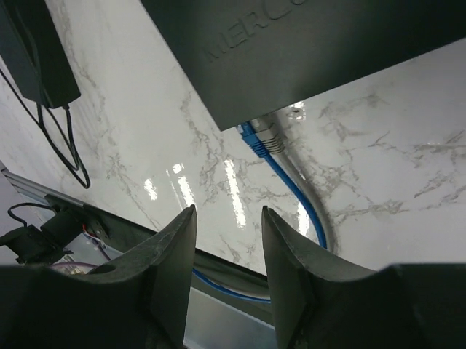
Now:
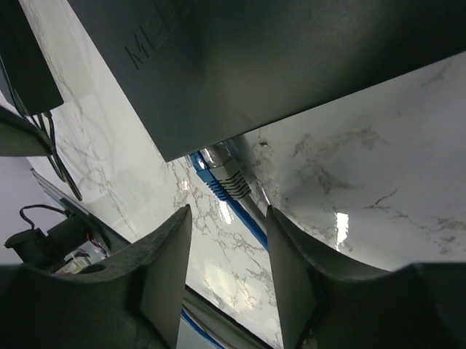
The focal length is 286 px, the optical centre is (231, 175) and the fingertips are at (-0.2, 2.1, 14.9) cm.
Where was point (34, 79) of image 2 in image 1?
[58, 75]
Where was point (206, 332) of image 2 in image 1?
[221, 286]
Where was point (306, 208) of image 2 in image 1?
[326, 154]
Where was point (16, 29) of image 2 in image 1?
[44, 30]
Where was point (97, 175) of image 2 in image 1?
[108, 161]
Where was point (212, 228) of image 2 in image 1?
[239, 187]
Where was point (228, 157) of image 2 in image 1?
[271, 123]
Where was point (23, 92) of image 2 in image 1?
[50, 87]
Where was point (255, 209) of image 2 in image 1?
[287, 160]
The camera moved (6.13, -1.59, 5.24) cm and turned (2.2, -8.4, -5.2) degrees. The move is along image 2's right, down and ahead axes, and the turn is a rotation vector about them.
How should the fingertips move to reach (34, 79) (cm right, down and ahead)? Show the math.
Same point in image 1: (58, 75)
Lens distortion: small
Corrected for the turn = (58, 75) rotated by (-2.2, 8.4, 5.2) degrees = (121, 81)
Disparity in x = 121 − 34 = 87 px
Pixels from centre = 121 − 231 = -110 px
Depth = (focal length × move right − pixels from centre × move ahead) / disparity = (286 × 6.13 − (-110) × 5.24) / 87 = (1753.18 − (-576.4)) / 87 = 2329.58 / 87 = 26.8 cm
Right of the camera ≈ -18.8 cm
Down from the camera ≈ -9.1 cm
From the fingertips = (right, down, depth) − fingertips = (-18.8, -9.1, 26.8) − (-0.2, 2.1, 14.9) = (-18.6, -11.2, 11.9) cm
Between the fingers? no
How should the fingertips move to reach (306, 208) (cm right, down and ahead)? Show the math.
Same point in image 1: (326, 154)
Lens distortion: small
Corrected for the turn = (326, 154) rotated by (-2.2, 8.4, 5.2) degrees = (376, 175)
Disparity in x = 376 − 306 = 70 px
Pixels from centre = 376 − 231 = 145 px
Depth = (focal length × move right − pixels from centre × move ahead) / disparity = (286 × 6.13 − 145 × 5.24) / 70 = (1753.18 − 759.8) / 70 = 993.38 / 70 = 14.2 cm
Right of the camera = (x − centre x) × depth / focal length = (306 − 231) × 14.2 / 286 = 3.7 cm
Down from the camera = (y − centre y) × depth / focal length = (208 − 175) × 14.2 / 286 = 1.6 cm
From the fingertips = (right, down, depth) − fingertips = (3.7, 1.6, 14.2) − (-0.2, 2.1, 14.9) = (3.9, -0.5, -0.7) cm
Between the fingers? maybe
